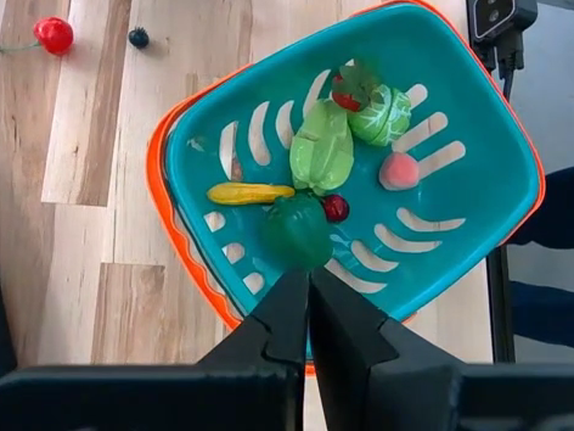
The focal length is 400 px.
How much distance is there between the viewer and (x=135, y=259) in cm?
28.0

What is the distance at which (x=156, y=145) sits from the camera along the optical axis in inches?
8.20

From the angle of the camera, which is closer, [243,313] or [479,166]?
[243,313]

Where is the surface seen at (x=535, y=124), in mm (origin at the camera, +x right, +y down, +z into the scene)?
(940, -343, 1504)

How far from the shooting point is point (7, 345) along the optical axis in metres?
0.235

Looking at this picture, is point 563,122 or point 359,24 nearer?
point 359,24

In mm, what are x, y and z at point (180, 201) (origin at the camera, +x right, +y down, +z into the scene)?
(-56, -7, 205)

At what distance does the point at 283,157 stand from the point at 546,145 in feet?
5.087

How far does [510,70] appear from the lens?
0.361 metres

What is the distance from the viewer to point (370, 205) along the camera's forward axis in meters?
0.332

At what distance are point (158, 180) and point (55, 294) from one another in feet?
0.420

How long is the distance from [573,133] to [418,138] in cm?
159.0

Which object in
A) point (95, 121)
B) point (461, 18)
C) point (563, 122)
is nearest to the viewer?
point (95, 121)

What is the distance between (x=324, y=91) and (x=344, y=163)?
0.201ft

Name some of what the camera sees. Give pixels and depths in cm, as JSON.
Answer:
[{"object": "cherry", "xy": [52, 34], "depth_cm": 27.6}]

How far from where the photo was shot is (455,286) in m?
0.343

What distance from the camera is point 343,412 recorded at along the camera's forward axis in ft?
0.237

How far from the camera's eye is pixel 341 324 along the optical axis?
0.238ft
